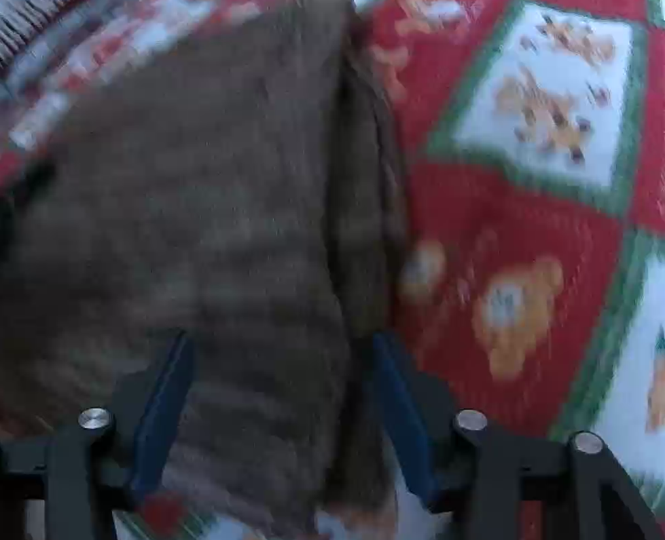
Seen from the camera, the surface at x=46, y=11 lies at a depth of 40.8 cm.
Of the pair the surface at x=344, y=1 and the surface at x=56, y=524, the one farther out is the surface at x=344, y=1.
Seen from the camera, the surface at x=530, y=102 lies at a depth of 17.0 cm.
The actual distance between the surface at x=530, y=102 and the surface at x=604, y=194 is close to 6.0 cm.
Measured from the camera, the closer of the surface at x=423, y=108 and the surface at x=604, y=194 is the surface at x=604, y=194.
